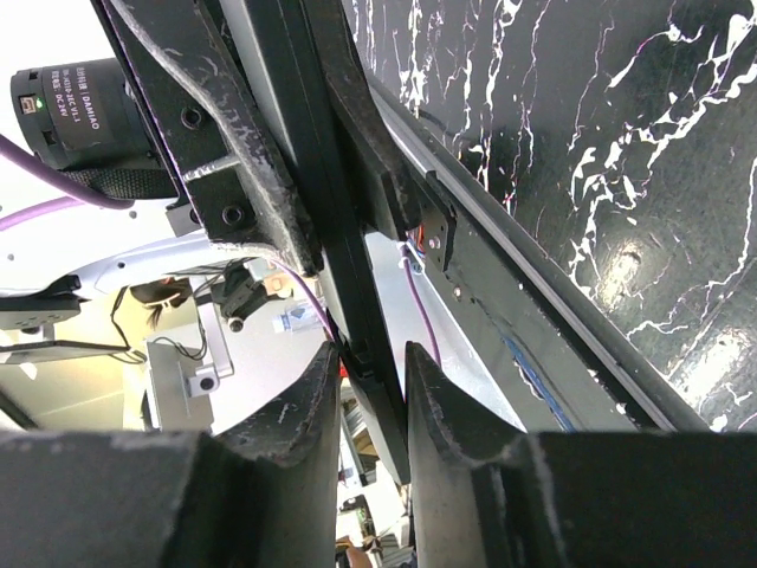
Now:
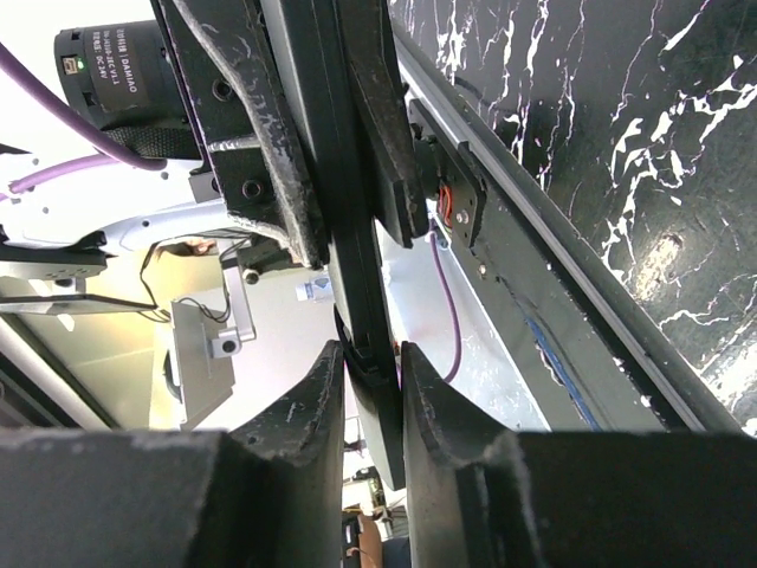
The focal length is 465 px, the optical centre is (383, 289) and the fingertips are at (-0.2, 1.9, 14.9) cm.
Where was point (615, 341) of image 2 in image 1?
[588, 354]
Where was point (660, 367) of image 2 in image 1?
[631, 375]
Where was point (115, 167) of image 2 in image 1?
[80, 209]
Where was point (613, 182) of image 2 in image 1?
[574, 206]
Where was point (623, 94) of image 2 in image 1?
[577, 125]
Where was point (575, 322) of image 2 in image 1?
[549, 338]
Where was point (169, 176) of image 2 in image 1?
[138, 215]
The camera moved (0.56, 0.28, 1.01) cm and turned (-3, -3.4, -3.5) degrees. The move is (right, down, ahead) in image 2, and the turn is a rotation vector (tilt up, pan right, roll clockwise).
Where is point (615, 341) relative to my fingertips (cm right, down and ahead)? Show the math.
Match in image 1: (588, 354)
Lens distortion: small
With the camera's turn undone = (588, 354) rotated by (3, 3.4, 3.5) degrees = (617, 344)
Shift in y = 344 - 341 = 3 px, too small to triangulate
Depth: about 29.0 cm
Right of the camera = (x - centre x) * depth / focal length = (615 - 383) * 29.0 / 465 = 14.5 cm
Down from the camera = (y - centre y) * depth / focal length = (341 - 289) * 29.0 / 465 = 3.2 cm
From the fingertips = (right, down, depth) - fingertips = (14.5, 3.2, 29.0) - (-0.2, 1.9, 14.9) = (14.7, 1.3, 14.1) cm
Between the fingers? no
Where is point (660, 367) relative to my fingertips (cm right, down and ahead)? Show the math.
Match in image 1: (631, 375)
Lens distortion: small
With the camera's turn undone = (631, 375) rotated by (3, 3.4, 3.5) degrees = (660, 369)
Shift in y = 369 - 367 = 2 px, too small to triangulate
Depth: about 25.9 cm
Right of the camera: about 15.6 cm
Down from the camera: about 4.4 cm
From the fingertips = (right, down, depth) - fingertips = (15.6, 4.4, 25.9) - (-0.2, 1.9, 14.9) = (15.8, 2.5, 11.0) cm
Between the fingers? no
